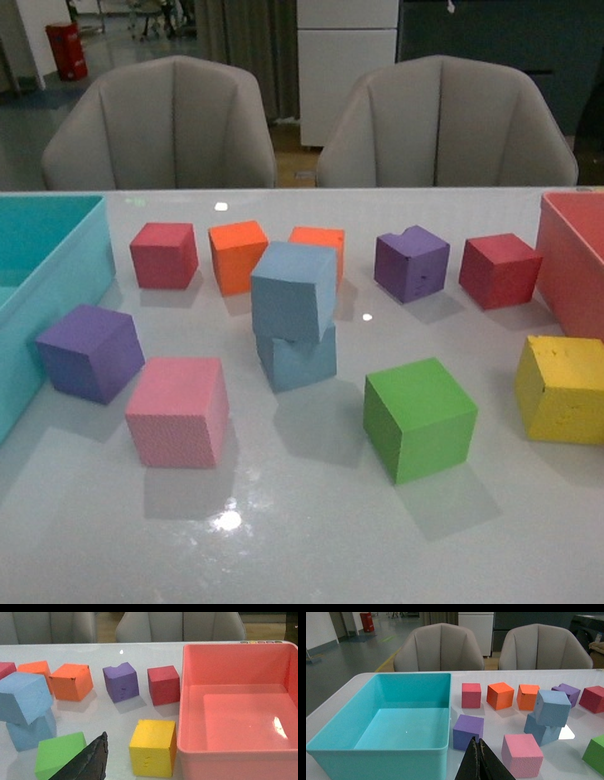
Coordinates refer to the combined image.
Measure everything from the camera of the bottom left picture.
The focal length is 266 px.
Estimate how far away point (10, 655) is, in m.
0.810
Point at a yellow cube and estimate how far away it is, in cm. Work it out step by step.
Pixel: (152, 746)
Endpoints: (152, 719), (152, 776)
Size in the image = 776 - 719 = 57 px
True size ≈ 8.7 cm
Distance from the camera = focal length × true size / size in the image = 266 × 8.7 / 57 = 40.6 cm
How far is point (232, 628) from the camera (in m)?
0.998
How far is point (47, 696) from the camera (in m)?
0.450
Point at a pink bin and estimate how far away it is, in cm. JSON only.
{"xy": [264, 769], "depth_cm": 32.8}
